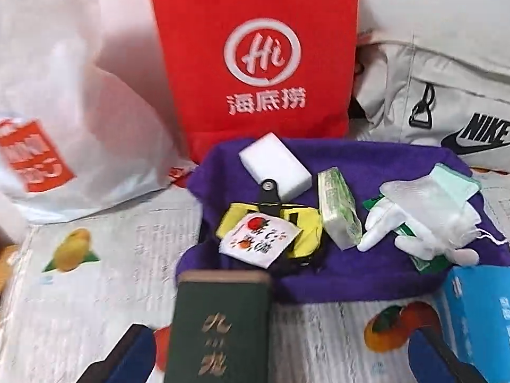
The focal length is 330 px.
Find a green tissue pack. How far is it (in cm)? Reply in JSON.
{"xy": [338, 209], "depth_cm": 31.5}
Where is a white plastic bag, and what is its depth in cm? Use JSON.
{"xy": [44, 98], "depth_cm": 22.9}
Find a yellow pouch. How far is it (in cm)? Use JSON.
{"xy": [309, 236], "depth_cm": 32.3}
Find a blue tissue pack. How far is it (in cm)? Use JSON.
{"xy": [500, 337], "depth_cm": 22.6}
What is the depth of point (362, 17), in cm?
41.0
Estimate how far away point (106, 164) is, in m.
0.324
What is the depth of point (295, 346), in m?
0.292
